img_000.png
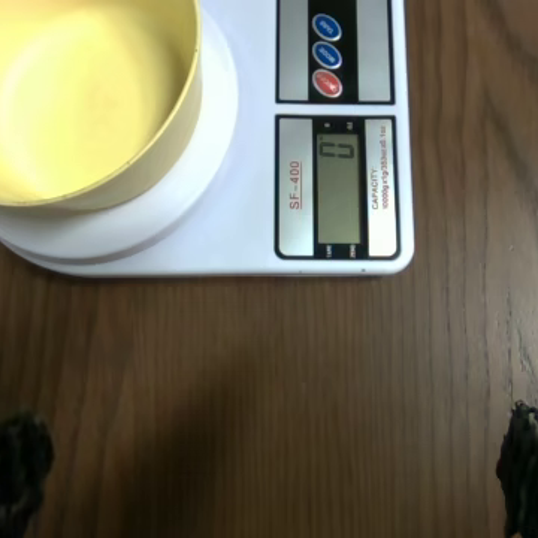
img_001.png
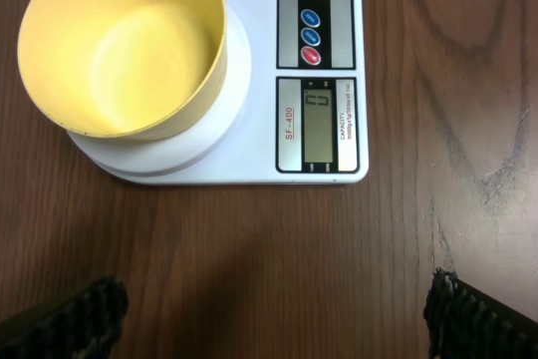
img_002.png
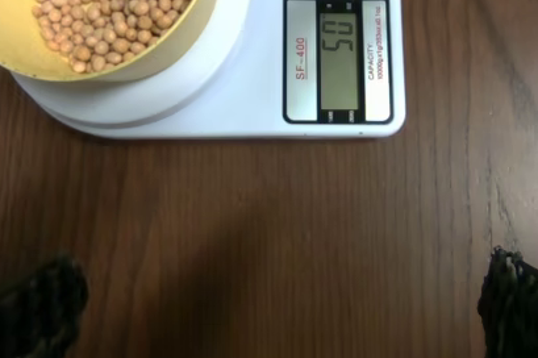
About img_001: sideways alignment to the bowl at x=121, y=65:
4 inches to the left
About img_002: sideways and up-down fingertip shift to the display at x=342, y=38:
1 inch to the right / 1 inch up
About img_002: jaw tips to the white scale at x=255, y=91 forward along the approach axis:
5 inches
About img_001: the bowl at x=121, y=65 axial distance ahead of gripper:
6 inches
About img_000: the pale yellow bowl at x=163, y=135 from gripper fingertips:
4 inches
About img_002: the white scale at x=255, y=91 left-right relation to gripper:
left
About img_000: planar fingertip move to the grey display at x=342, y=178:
1 inch to the right / 0 inches up
